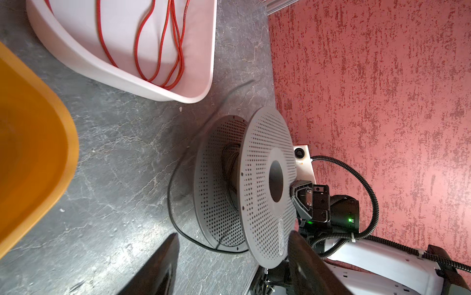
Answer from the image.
Which direction, right or left, would a robot push the white tray seen at x=76, y=25 to get it to the perforated flange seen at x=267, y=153?
=> Right.
hey, in this photo is the perforated flange on the left or right side of the yellow tray seen at x=38, y=131?
=> Right.
If the robot picked up the perforated flange, which way would it have to carry it in the image to reach the white tray seen at x=76, y=25, down or up?
=> Up.
Say whether the white tray seen at x=76, y=25 appears up or down from the yellow tray seen at x=38, y=131 in the image.
=> Up.
Camera-relative depth: does the yellow tray seen at x=38, y=131 move closer or farther to get to the perforated flange?
=> Farther.
